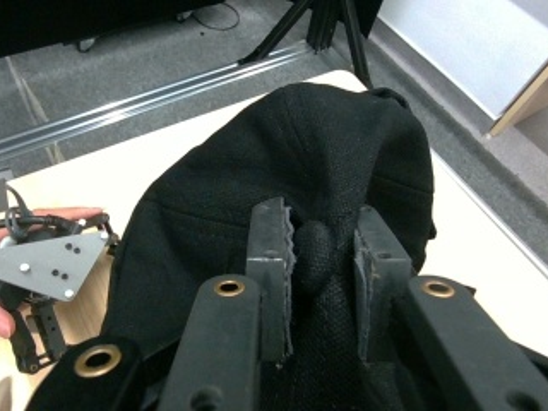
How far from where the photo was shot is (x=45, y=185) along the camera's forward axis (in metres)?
0.444

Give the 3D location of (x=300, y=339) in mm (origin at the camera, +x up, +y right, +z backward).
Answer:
(-31, 6, -87)

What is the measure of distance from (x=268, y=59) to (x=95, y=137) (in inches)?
28.87

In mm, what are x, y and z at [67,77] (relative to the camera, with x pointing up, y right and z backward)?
(469, -757, -1366)

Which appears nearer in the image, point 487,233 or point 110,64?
point 487,233

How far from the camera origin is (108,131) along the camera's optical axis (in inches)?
50.02

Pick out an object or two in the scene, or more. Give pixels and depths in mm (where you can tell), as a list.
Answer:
- plate (43, 261): 266 mm
- black cap (327, 163)

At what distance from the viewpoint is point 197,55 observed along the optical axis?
1508 mm

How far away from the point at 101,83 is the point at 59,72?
16.4 cm

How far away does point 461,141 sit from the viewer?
1426 mm

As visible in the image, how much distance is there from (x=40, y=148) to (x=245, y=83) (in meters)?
0.752

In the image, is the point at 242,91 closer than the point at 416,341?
No

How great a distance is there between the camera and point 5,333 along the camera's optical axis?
0.921 ft

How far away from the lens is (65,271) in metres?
0.275

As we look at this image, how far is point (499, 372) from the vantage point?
0.050 m

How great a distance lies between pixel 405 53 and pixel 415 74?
10.0 cm

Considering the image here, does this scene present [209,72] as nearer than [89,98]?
No

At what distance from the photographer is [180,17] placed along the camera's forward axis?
1.589 metres
